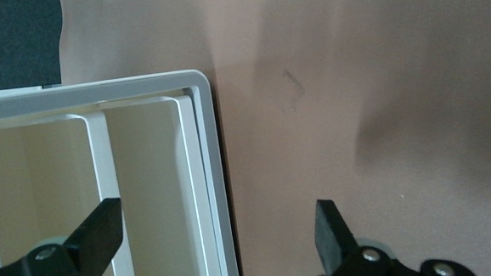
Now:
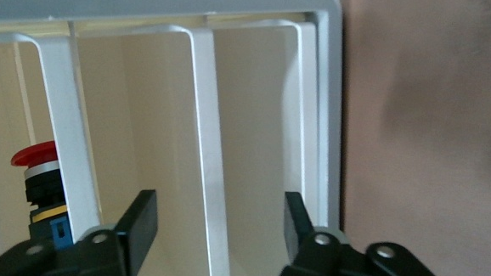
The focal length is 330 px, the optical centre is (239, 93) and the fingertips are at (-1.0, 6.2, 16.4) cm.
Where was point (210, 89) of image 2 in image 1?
[107, 161]
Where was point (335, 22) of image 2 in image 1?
[206, 93]
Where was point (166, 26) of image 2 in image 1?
[62, 115]
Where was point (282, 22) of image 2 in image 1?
[164, 98]
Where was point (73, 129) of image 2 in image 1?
out of view
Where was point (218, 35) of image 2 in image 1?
[112, 113]
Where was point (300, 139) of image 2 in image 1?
[193, 197]
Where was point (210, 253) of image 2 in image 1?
out of view
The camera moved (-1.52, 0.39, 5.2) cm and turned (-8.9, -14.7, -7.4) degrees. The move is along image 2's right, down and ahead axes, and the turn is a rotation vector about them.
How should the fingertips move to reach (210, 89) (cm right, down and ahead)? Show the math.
In image 1: (107, 161)
Lens distortion: small
Corrected for the turn = (107, 161) rotated by (8.9, 14.7, 7.4) degrees = (195, 95)
Disparity in x = 195 - 210 = -15 px
Pixels from centre = 195 - 239 = -44 px
Depth = (focal length · move right - pixels from centre · move ahead) / disparity = (330 · (-1.52) - (-44) · 5.2) / (-15) = (-501.6 - (-228.8)) / (-15) = -272.8 / (-15) = 18.2 cm
Right of the camera = (x - centre x) · depth / focal length = (210 - 239) · 18.2 / 330 = -1.6 cm
Down from the camera = (y - centre y) · depth / focal length = (89 - 93) · 18.2 / 330 = -0.2 cm
Offset = (right, down, depth) - fingertips = (-1.6, -0.2, 18.2) - (-1.0, 6.2, 16.4) = (-0.6, -6.4, 1.8) cm
Would closing now pinch that exact spot? no
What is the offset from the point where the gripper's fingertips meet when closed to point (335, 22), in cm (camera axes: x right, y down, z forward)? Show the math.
In image 1: (206, 93)
Lens distortion: small
Corrected for the turn = (206, 93) rotated by (8.9, 14.7, 7.4) degrees = (295, 42)
Disparity in x = 295 - 335 = -40 px
Pixels from centre = 295 - 239 = 56 px
Depth = (focal length · move right - pixels from centre · move ahead) / disparity = (330 · (-1.52) - 56 · 5.2) / (-40) = (-501.6 - 291.2) / (-40) = -792.8 / (-40) = 19.8 cm
Right of the camera = (x - centre x) · depth / focal length = (335 - 239) · 19.8 / 330 = 5.8 cm
Down from the camera = (y - centre y) · depth / focal length = (22 - 93) · 19.8 / 330 = -4.3 cm
Offset = (right, down, depth) - fingertips = (5.8, -4.3, 19.8) - (-1.0, 6.2, 16.4) = (6.8, -10.5, 3.4) cm
Would closing now pinch that exact spot? no
